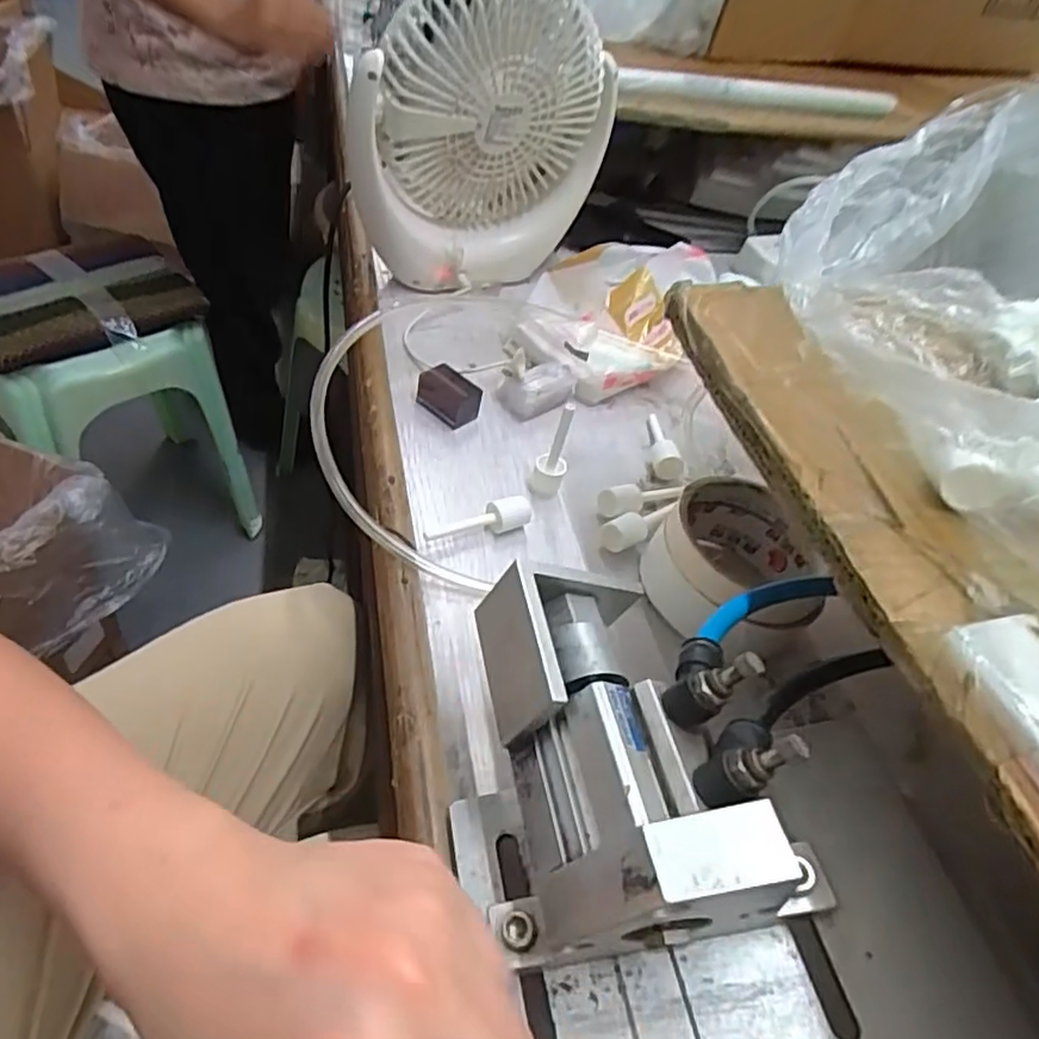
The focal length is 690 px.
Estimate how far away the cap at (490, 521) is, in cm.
39.2
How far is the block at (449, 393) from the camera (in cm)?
47.1
